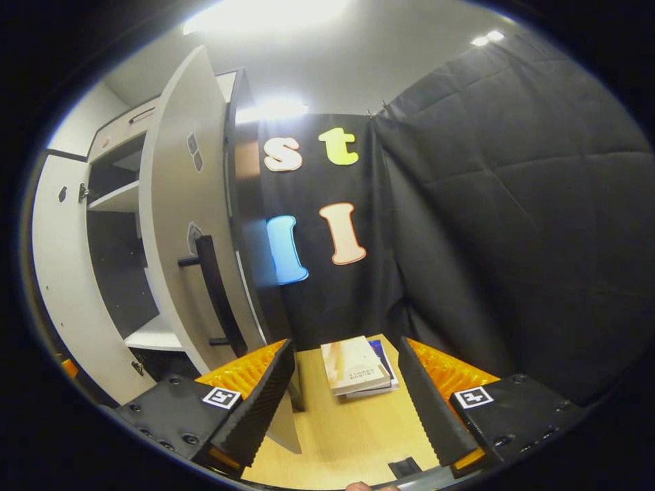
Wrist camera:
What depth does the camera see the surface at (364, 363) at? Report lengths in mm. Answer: ~584mm
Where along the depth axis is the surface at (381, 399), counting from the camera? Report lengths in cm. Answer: ~50.5cm
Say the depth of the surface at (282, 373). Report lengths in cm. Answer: ~11.3cm
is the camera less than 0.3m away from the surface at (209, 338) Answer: Yes
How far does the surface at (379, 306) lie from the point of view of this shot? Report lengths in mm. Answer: ~1049mm
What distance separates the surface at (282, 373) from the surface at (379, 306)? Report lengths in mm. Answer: ~1015mm
